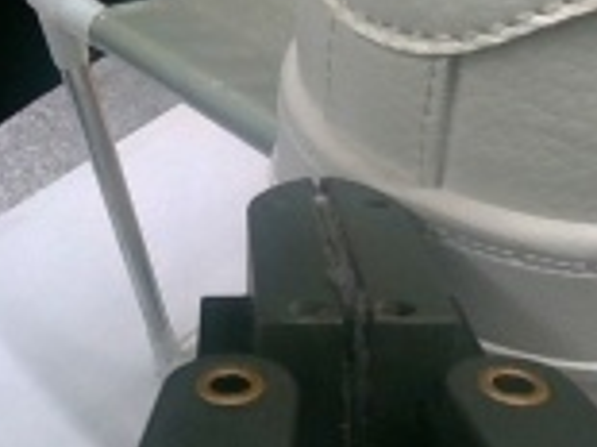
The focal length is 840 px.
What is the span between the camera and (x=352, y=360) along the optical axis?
81 mm

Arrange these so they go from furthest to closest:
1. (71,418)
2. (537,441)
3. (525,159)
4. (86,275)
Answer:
(86,275), (71,418), (525,159), (537,441)

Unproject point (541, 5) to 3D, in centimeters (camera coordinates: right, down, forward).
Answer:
(2.8, -2.5, 9.7)

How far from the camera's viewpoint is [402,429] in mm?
82

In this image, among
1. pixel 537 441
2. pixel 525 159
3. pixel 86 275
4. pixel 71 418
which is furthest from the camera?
pixel 86 275

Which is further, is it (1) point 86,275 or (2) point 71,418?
(1) point 86,275

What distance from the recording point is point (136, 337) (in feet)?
1.281

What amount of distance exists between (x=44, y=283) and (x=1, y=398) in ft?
0.227

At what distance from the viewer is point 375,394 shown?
3.17 inches

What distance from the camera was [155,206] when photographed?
0.453 meters

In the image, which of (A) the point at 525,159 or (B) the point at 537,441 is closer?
(B) the point at 537,441

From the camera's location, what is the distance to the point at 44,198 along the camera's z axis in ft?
1.542

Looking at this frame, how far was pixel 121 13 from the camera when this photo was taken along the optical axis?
0.231 meters

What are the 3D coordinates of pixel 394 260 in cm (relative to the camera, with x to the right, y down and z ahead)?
(1.0, 0.4, 9.0)

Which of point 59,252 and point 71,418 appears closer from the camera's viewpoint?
point 71,418

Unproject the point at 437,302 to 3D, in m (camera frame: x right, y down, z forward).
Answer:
(0.013, 0.008, 0.082)

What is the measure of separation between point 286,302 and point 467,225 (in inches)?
1.15

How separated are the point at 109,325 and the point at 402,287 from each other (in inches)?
12.99

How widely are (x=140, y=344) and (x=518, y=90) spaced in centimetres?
32.2

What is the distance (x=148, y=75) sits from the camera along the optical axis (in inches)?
8.54

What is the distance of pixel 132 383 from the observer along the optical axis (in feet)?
1.219

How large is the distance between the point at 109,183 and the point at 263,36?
10.5 cm
